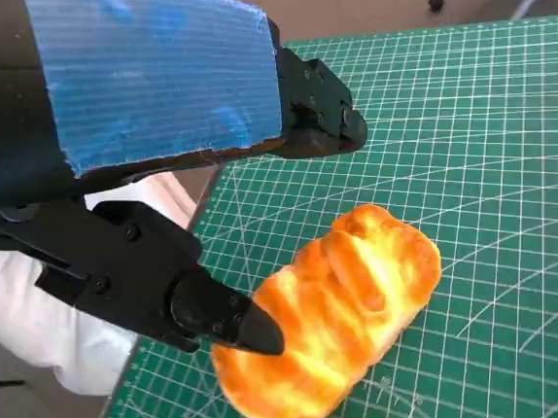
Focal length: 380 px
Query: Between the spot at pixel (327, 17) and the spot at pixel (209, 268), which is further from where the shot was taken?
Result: spot at pixel (327, 17)
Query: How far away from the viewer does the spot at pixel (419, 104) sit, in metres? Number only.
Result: 0.261
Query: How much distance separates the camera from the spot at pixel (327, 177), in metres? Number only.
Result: 0.254
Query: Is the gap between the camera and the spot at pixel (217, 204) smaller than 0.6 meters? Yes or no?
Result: yes
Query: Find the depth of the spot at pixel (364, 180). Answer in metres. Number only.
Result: 0.243
